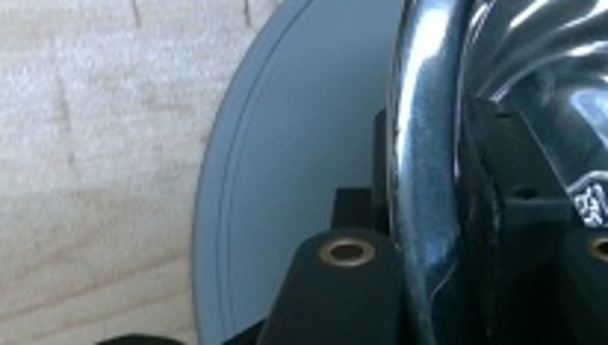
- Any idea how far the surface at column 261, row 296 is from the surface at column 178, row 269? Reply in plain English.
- Looks like 0.6 inches.
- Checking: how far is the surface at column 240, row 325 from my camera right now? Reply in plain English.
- Roughly 4.3 inches.
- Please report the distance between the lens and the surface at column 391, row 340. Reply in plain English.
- I'd say 2.5 inches.
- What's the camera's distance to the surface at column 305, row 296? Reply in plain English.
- It's about 2.8 inches away.
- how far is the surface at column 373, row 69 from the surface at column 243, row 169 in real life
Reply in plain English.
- Around 1.3 inches, point to point.
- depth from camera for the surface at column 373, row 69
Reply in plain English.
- Roughly 5.0 inches.
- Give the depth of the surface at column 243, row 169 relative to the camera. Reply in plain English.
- Somewhere near 4.6 inches.
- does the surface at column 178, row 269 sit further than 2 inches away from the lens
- Yes.
